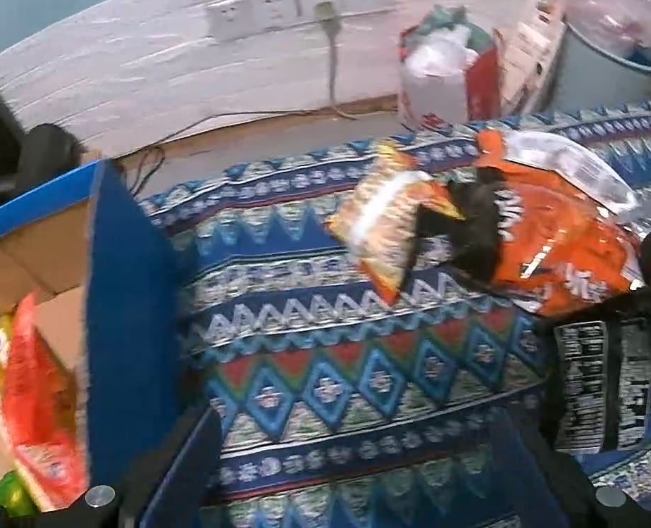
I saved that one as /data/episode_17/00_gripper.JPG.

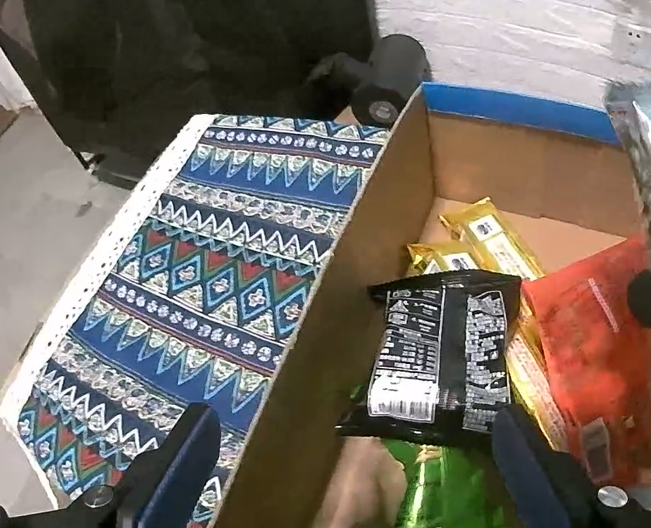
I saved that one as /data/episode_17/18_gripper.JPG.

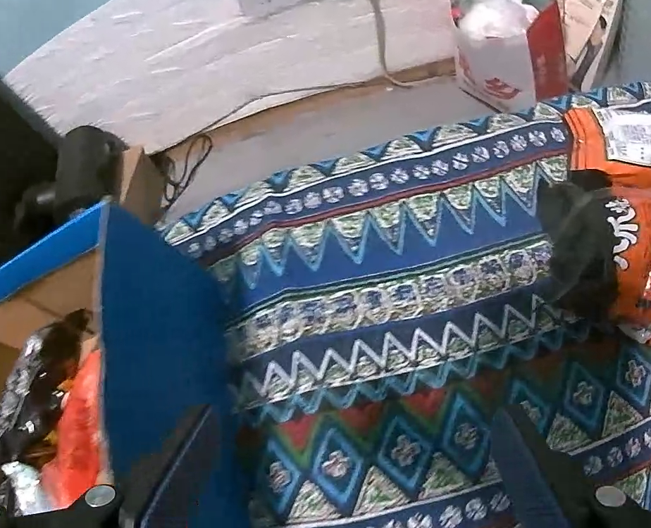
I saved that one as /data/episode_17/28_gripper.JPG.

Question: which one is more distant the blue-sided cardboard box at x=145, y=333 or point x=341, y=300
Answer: point x=341, y=300

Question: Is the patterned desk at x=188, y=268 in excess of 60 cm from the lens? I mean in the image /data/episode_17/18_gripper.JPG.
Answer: no

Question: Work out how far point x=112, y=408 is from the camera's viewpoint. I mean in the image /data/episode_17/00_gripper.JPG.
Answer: 17.2 cm

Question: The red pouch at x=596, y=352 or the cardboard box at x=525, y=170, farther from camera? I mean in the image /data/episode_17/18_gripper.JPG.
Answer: the cardboard box

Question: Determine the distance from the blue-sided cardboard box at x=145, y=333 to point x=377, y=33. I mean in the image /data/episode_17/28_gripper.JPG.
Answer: 74.8 cm

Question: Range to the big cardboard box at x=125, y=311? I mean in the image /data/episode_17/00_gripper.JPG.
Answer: 21.6 cm

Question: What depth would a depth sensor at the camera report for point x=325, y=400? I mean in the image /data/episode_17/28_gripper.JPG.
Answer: 22.5 cm

